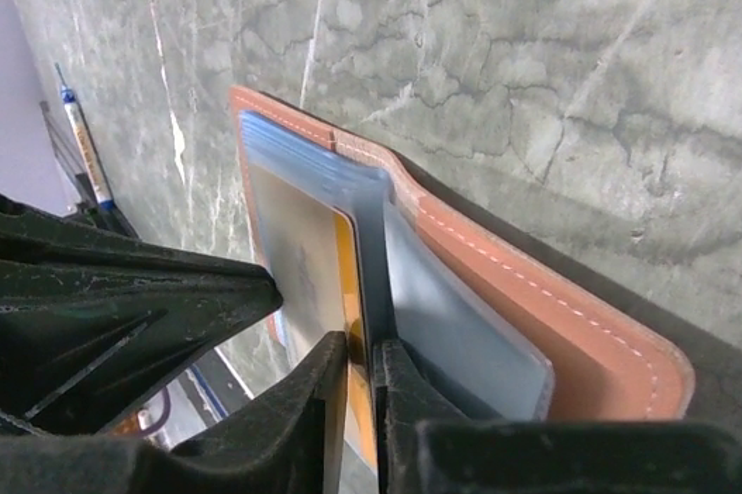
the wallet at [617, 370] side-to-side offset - right 4.1 cm
